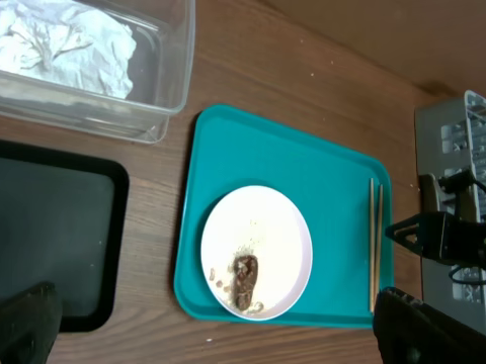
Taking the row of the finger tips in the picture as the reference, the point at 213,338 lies below it.
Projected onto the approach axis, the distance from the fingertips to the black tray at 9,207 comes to 0.24 m.
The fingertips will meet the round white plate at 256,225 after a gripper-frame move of 0.05 m right, 0.20 m down and 0.33 m forward.
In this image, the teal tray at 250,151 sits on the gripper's right.
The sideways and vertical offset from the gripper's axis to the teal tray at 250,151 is 0.05 m right and 0.11 m down.
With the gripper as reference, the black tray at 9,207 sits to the left.
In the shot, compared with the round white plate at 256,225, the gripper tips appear lower.
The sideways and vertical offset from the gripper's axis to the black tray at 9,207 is 0.23 m left and 0.11 m down.
